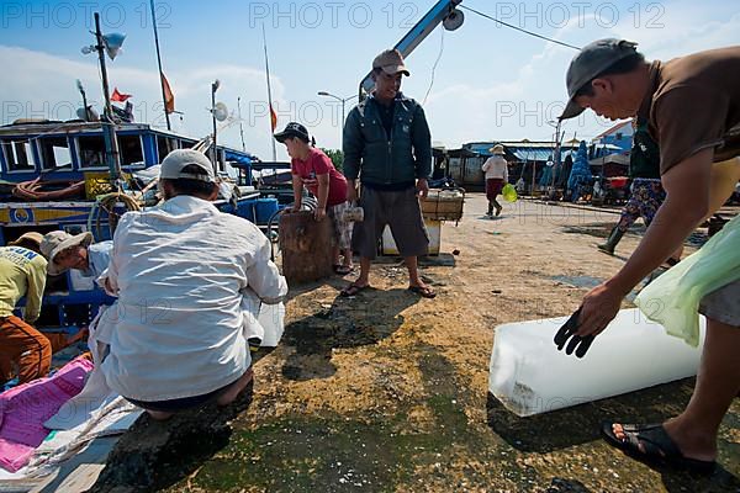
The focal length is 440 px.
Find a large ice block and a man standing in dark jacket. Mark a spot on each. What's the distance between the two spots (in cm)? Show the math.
Large ice block: at (590, 375), depth: about 151.5 cm
Man standing in dark jacket: at (389, 170), depth: about 261.8 cm
Gap across the image: about 110.9 cm
Depth gap = 261.8 - 151.5 = 110.3 cm
Straight-line distance = sqrt(gap across the image^2 + depth gap^2) = sqrt(110.9^2 + 110.3^2) = 156.4 cm
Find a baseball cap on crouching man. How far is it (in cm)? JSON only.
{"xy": [592, 68], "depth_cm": 124.6}
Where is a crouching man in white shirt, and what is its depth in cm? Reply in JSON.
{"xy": [184, 295], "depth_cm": 138.4}
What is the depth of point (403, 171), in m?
2.63
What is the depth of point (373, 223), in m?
2.71
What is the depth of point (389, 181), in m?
2.64
